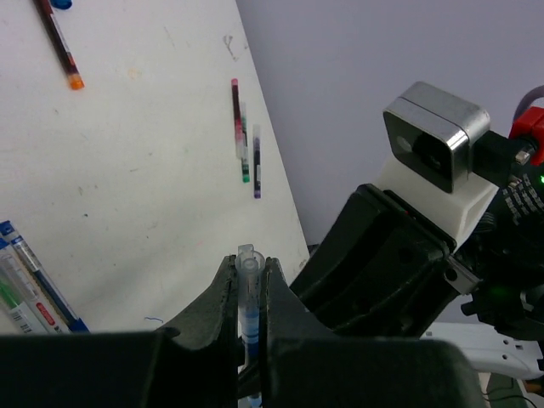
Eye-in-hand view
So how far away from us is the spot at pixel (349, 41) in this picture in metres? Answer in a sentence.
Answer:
Seen from the camera, the spot at pixel (349, 41) lies at a depth of 0.625 m.
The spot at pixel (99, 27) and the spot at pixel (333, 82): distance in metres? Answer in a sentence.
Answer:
Taking depth into account, the spot at pixel (99, 27) and the spot at pixel (333, 82) are 0.449 m apart.
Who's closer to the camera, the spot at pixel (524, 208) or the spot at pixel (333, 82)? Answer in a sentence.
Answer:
In the comparison between the spot at pixel (524, 208) and the spot at pixel (333, 82), the closer to the camera is the spot at pixel (524, 208).
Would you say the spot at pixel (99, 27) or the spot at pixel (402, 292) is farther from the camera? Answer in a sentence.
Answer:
Of the spot at pixel (99, 27) and the spot at pixel (402, 292), the camera is farther from the spot at pixel (99, 27).
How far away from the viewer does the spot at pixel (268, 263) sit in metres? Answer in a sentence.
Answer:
Measured from the camera, the spot at pixel (268, 263) is 0.130 m away.
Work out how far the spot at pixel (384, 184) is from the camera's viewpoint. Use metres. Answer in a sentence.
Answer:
Measured from the camera, the spot at pixel (384, 184) is 0.191 m away.
